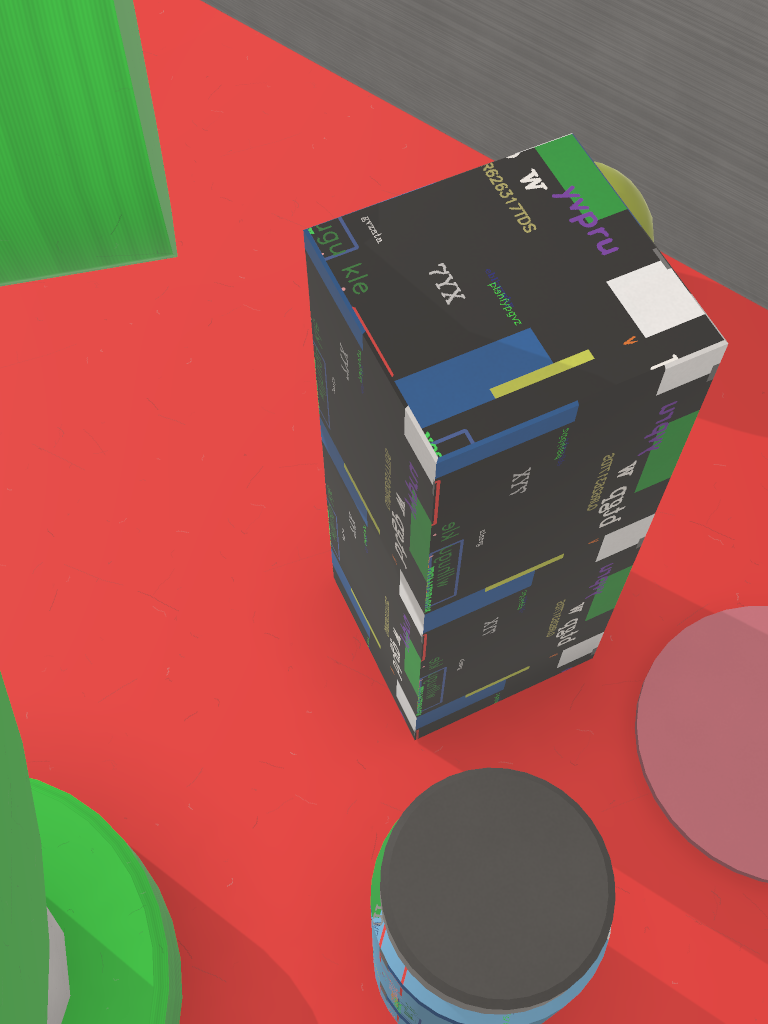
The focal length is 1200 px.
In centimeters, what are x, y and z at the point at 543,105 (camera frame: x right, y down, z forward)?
(13.3, -34.0, 100.1)

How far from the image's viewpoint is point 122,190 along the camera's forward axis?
0.17 metres

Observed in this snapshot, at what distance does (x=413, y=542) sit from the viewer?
0.31 m

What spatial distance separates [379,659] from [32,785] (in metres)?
0.13

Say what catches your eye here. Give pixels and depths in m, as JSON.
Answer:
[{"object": "jar", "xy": [489, 902], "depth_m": 0.278}]

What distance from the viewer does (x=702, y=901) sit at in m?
0.41

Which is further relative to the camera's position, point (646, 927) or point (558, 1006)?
point (646, 927)

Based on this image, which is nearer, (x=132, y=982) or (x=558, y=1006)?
(x=558, y=1006)

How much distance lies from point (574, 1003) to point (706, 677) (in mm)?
124

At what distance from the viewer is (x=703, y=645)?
1.456 ft

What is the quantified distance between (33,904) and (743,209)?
838 millimetres

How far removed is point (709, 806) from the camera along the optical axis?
0.42 meters

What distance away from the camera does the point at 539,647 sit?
15.85 inches

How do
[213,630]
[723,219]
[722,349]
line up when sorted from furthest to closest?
[723,219] → [213,630] → [722,349]

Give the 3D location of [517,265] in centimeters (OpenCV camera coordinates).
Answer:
(3.1, -5.7, 27.9)

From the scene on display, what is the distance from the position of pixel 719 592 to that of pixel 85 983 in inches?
10.37

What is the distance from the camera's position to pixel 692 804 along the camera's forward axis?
1.365 ft

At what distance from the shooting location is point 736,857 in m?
0.41
